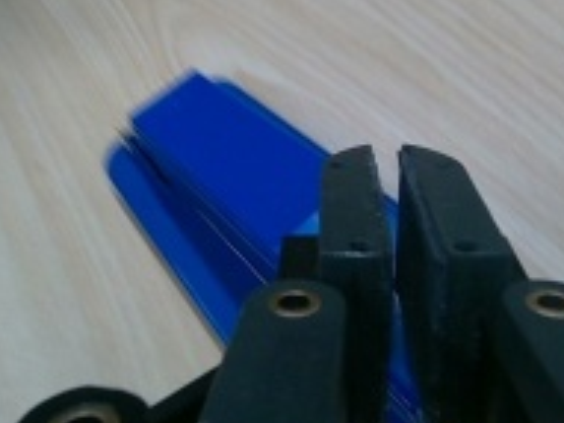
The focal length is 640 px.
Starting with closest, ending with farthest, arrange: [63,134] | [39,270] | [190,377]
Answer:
1. [190,377]
2. [39,270]
3. [63,134]

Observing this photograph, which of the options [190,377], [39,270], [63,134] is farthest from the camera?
[63,134]

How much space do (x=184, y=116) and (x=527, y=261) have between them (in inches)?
4.03

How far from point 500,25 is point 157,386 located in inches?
5.93

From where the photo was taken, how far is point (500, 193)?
170mm

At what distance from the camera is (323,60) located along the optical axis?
0.213m

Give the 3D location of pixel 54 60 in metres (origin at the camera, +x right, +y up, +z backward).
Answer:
(-0.086, 0.057, -0.246)

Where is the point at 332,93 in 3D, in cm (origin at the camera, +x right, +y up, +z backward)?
(1.6, 3.8, -20.4)

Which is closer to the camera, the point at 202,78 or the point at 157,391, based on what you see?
the point at 157,391

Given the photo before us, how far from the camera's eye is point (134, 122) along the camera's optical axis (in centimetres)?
18.9

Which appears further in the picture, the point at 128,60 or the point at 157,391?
the point at 128,60

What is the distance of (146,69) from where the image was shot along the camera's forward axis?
9.10 inches

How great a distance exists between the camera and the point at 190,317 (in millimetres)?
174

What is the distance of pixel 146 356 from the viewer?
0.171 m

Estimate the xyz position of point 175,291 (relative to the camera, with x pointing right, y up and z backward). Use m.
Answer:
(-0.028, -0.021, -0.179)

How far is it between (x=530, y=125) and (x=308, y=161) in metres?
0.066

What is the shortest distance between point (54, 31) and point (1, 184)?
7.4 cm

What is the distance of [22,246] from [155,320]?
0.178 feet

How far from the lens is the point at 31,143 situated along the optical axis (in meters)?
0.224

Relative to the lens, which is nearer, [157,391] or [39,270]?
[157,391]

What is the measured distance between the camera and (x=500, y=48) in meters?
0.197

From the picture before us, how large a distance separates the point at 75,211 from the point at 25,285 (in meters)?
0.026

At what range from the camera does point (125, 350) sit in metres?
0.174
